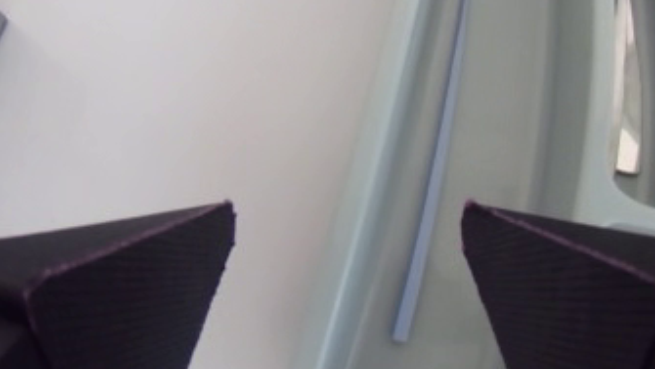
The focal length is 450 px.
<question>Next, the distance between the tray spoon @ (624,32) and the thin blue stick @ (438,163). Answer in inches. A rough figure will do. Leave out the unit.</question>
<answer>5</answer>
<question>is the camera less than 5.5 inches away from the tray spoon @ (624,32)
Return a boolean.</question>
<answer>False</answer>
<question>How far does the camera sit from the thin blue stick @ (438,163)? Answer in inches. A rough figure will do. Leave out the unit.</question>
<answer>8</answer>
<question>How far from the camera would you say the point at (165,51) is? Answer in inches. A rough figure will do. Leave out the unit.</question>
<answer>9</answer>
